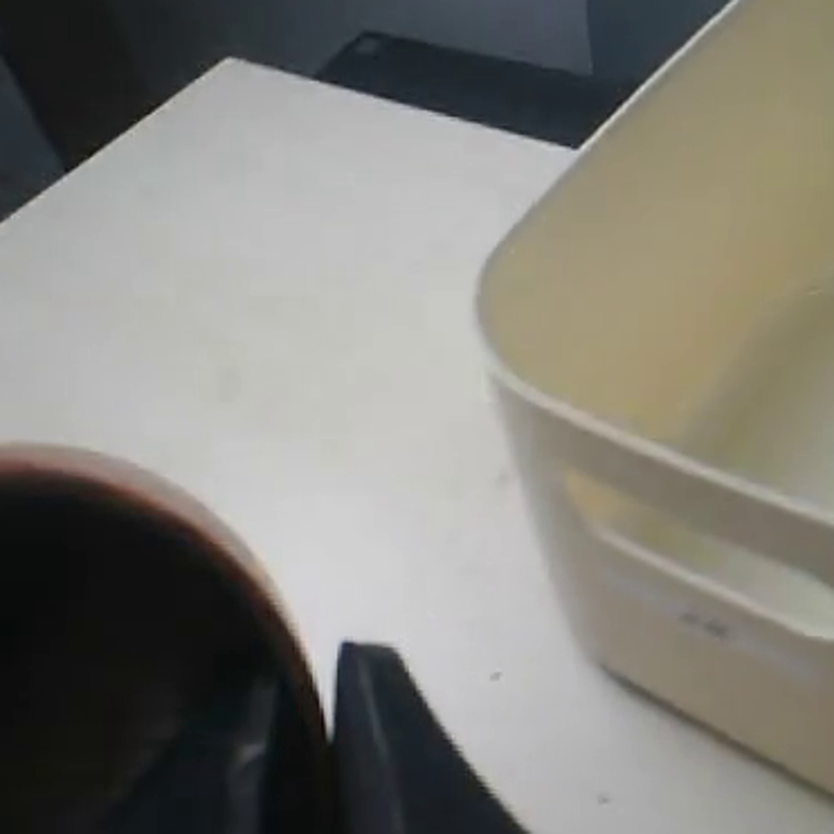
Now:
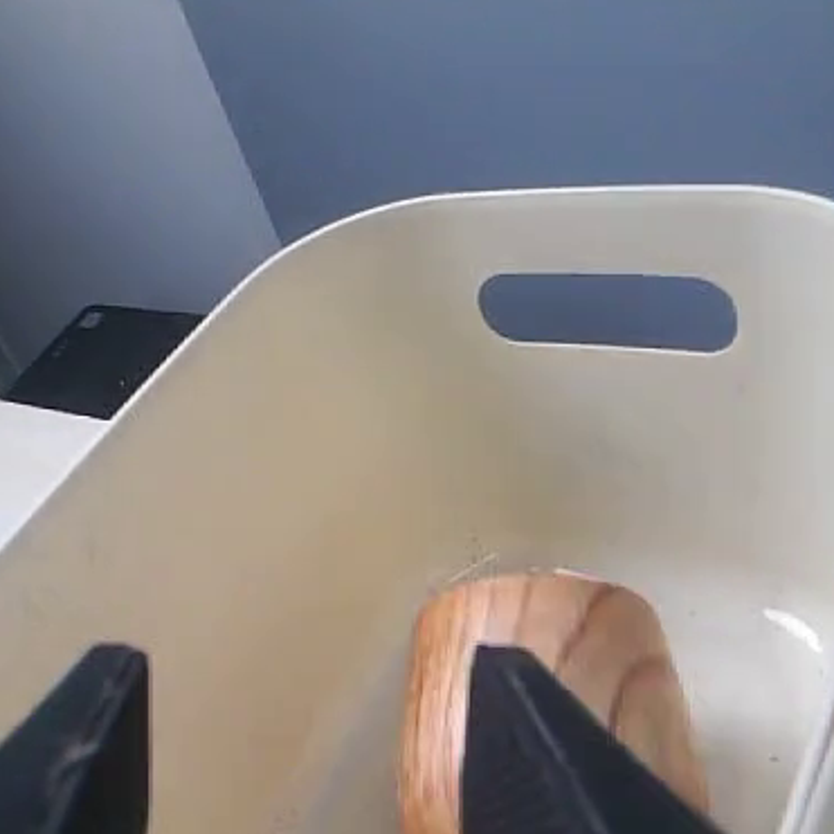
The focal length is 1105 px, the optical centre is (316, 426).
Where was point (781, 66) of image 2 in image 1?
out of view
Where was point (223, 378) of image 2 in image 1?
[731, 61]
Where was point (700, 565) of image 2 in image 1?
out of view
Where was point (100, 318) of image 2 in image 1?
[375, 45]
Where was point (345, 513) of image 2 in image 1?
[772, 204]
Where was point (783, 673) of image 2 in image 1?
out of view
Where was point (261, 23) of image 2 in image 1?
out of view
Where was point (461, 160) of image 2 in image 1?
out of view
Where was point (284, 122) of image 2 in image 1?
out of view
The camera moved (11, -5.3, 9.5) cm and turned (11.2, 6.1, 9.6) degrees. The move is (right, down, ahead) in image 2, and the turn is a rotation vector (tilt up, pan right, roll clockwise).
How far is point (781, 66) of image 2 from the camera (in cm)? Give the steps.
In image 1: out of view, so can't triangulate
Depth by eye: about 57.8 cm
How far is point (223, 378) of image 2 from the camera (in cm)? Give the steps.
In image 1: (731, 61)
Lens distortion: small
Corrected for the turn = (731, 61) rotated by (-11.2, -6.1, -9.6) degrees = (542, 246)
Shift in x = 542 - 223 = 319 px
Pixels from centre = 542 - 316 = 226 px
Depth = (focal length * move right - pixels from centre * move ahead) / shift = (1105 * 11 - 226 * 9.5) / 319 = (12155 - 2147) / 319 = 10008 / 319 = 31.4 cm
